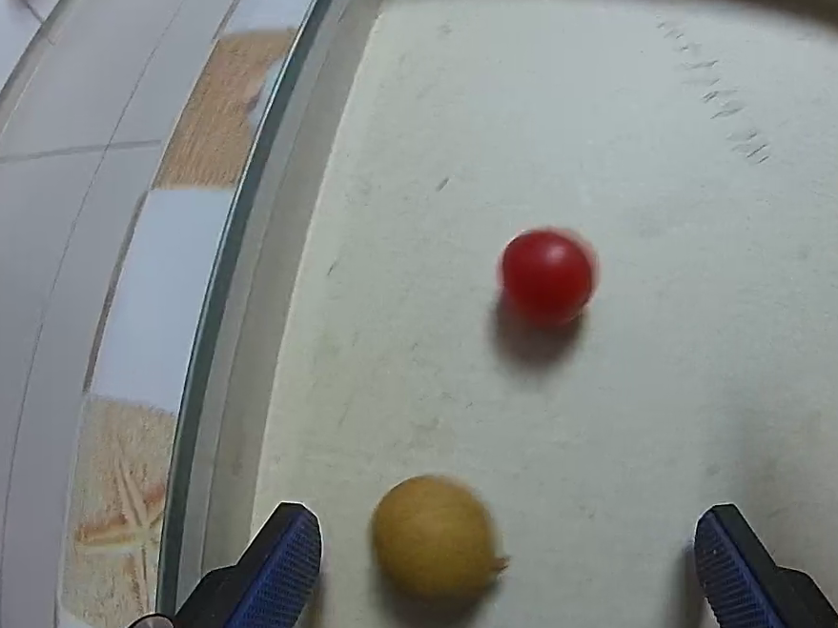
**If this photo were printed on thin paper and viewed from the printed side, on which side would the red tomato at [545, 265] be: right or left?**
right

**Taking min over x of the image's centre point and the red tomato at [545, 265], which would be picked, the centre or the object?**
the centre

